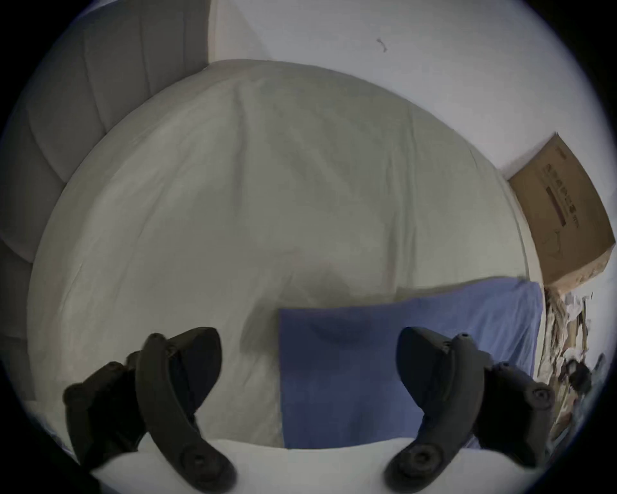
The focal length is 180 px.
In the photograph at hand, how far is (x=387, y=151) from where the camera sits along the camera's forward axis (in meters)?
0.237

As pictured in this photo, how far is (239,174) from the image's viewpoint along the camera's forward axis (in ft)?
0.548

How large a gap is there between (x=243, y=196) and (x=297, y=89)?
310 mm

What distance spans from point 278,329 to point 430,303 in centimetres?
14.5

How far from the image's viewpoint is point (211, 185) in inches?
6.16

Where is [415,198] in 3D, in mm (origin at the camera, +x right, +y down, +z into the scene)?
(138, -64, 206)

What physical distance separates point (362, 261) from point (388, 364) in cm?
9.3

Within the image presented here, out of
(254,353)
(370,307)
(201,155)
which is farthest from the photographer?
(201,155)

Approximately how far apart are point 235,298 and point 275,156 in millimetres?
153

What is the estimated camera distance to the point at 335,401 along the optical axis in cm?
10.6

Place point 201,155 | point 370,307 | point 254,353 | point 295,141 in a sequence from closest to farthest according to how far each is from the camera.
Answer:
point 254,353, point 370,307, point 201,155, point 295,141

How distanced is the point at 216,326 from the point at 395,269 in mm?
159

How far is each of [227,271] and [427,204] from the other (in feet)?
0.810

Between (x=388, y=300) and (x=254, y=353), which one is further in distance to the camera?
(x=388, y=300)

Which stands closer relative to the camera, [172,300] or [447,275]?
[172,300]

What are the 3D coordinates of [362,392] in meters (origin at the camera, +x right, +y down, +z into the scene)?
(0.043, 0.114, 0.111)

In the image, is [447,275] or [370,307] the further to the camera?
[447,275]

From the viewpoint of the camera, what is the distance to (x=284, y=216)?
15.7 cm

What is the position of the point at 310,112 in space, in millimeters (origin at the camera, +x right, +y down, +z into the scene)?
(2, -218, 243)

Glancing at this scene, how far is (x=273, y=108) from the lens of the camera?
0.765 feet

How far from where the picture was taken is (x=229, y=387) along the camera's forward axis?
9.7 centimetres

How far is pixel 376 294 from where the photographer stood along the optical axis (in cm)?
14.6

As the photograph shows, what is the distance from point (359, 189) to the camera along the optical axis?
18.9cm
